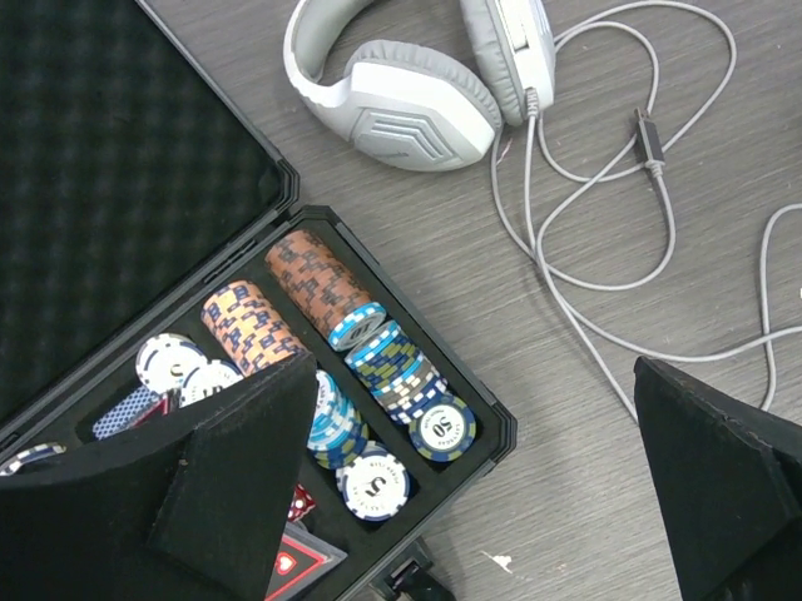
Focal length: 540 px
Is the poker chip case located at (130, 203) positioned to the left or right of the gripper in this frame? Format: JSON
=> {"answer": "left"}
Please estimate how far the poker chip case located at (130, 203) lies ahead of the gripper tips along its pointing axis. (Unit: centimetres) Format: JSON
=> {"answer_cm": 18.5}
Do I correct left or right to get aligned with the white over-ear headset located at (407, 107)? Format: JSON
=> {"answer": "left"}
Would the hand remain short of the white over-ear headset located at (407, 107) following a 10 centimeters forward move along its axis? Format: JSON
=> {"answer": true}
